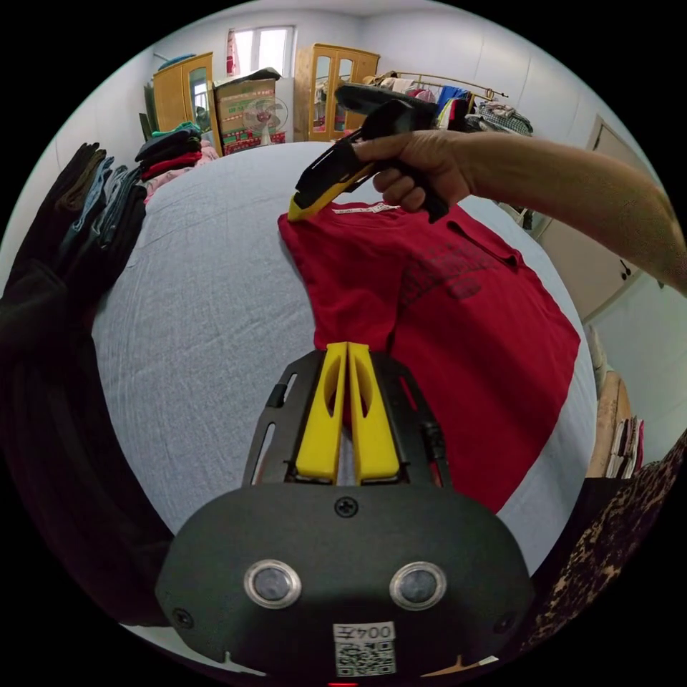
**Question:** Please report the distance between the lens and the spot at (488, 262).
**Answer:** About 26.9 centimetres.

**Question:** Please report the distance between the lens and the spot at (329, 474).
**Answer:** About 6.0 centimetres.

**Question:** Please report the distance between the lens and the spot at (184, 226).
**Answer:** About 25.6 centimetres.

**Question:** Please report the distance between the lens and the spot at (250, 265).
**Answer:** About 22.0 centimetres.

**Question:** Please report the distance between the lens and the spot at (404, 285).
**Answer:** About 22.2 centimetres.

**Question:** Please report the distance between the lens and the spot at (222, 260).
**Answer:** About 22.1 centimetres.

